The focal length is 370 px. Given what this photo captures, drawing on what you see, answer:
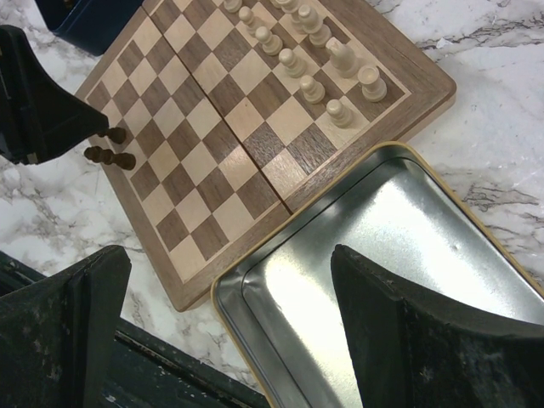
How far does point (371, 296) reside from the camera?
0.348 feet

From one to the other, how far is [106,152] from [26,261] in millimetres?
257

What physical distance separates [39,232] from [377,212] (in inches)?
16.89

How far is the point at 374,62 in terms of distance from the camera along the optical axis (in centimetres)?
27.8

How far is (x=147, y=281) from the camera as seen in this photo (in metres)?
0.38

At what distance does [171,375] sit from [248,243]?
169 mm

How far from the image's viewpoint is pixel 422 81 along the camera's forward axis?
0.864 feet

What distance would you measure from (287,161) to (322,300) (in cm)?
11.6

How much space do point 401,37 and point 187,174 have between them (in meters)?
0.21

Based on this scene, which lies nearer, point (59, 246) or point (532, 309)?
point (532, 309)

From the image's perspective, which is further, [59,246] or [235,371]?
[59,246]

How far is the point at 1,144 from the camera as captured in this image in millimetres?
260

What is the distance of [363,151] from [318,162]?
34mm

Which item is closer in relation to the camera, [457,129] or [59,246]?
[457,129]

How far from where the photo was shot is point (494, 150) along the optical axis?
0.27 metres

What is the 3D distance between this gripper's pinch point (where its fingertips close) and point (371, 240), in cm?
16.8

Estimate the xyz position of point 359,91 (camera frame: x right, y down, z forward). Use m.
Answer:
(0.065, -0.083, 0.280)

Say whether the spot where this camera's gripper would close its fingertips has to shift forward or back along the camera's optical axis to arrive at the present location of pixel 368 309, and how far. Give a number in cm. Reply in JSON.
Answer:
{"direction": "back", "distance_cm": 3.9}

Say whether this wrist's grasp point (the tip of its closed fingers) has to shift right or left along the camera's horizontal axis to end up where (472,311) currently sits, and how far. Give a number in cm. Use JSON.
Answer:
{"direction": "right", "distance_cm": 6.2}

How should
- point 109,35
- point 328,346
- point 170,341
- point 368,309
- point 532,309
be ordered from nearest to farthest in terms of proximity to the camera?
point 368,309 < point 532,309 < point 328,346 < point 170,341 < point 109,35

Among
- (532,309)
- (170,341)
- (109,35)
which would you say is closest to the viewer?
(532,309)

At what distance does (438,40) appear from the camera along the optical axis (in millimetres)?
285

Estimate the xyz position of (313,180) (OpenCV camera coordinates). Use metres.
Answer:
(0.031, -0.018, 0.289)

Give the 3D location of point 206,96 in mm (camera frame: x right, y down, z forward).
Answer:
(-61, -99, 337)

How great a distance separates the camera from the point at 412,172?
278mm

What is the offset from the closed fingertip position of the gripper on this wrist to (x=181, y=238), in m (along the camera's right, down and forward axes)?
(-0.066, 0.012, 0.189)

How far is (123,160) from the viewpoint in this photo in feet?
1.17
